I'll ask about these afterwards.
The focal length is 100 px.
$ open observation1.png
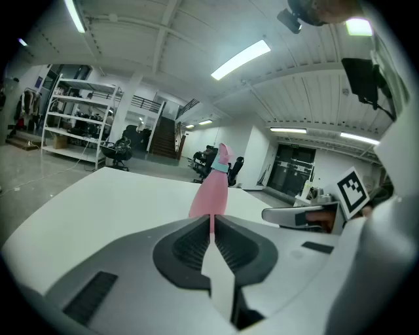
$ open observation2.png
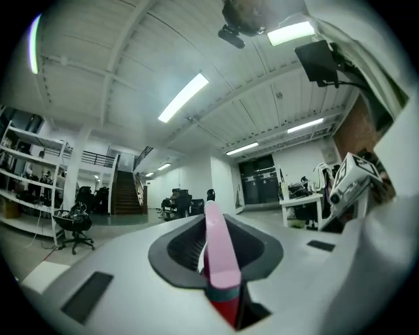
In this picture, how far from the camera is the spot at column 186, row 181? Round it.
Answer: 379 cm
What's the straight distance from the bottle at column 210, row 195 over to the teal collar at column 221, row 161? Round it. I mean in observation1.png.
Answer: 7 cm
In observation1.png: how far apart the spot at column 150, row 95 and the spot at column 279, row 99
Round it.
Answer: 741 cm
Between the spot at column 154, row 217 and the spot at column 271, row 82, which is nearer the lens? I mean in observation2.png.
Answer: the spot at column 271, row 82
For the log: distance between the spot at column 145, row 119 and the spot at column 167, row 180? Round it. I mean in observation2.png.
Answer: 302 cm
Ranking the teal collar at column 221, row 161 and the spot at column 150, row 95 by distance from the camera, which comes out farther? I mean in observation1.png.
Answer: the spot at column 150, row 95
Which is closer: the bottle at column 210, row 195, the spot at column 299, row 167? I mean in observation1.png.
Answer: the bottle at column 210, row 195
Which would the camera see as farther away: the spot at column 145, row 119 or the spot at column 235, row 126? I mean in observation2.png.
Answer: the spot at column 235, row 126
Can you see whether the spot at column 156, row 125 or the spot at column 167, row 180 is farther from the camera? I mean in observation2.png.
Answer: the spot at column 167, row 180
